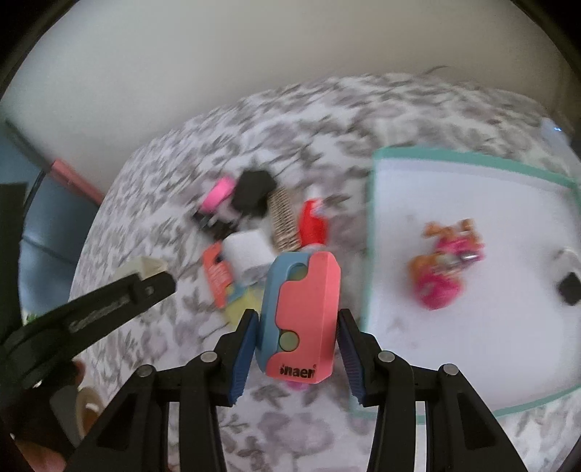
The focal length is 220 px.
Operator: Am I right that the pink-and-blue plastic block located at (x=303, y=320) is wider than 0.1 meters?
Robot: No.
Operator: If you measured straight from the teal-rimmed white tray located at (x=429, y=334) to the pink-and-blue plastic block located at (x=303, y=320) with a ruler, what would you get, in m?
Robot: Roughly 0.113 meters.
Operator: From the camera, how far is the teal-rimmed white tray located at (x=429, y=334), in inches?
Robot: Roughly 5.7 inches.
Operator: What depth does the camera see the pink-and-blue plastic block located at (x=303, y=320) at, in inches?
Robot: Roughly 4.2 inches.
